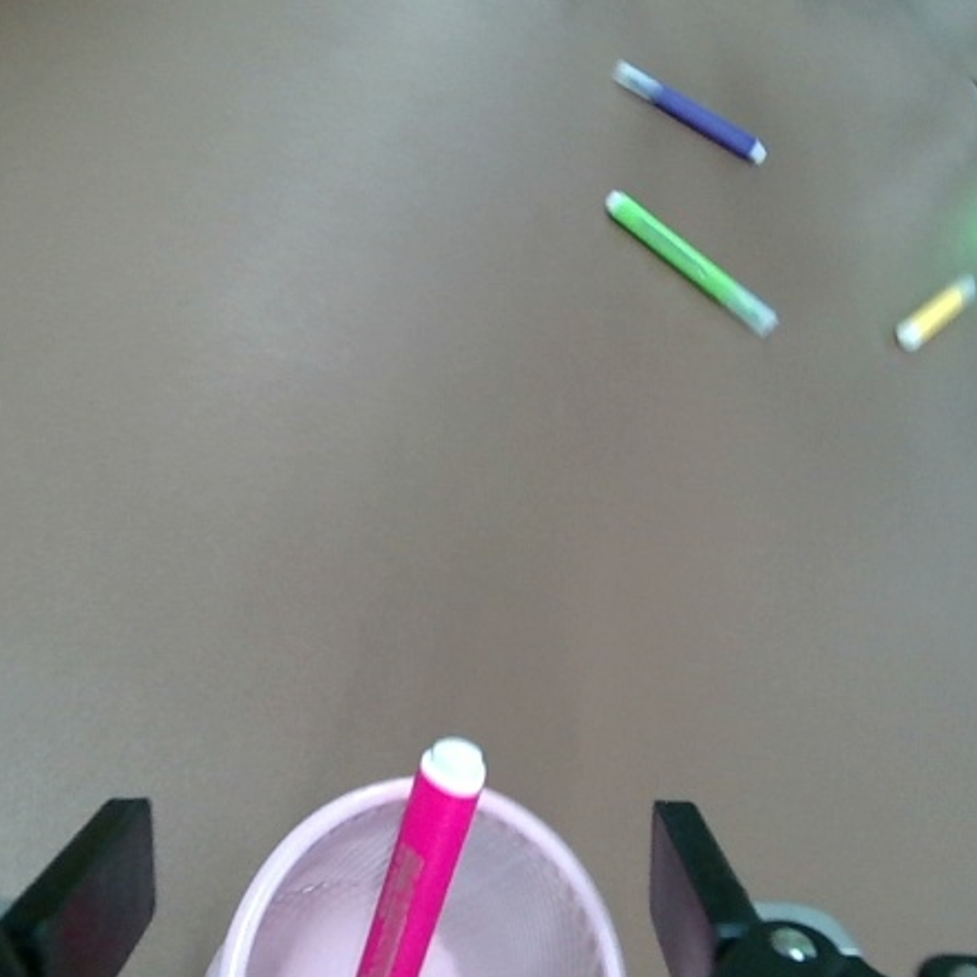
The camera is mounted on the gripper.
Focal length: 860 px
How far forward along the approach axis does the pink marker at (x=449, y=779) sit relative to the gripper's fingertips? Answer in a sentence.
The approach-axis offset between the TCP and the pink marker is 0.021 metres.
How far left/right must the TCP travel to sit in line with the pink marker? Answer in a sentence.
I need to move sideways to line up with the pink marker, and the move is 0.008 metres to the right.
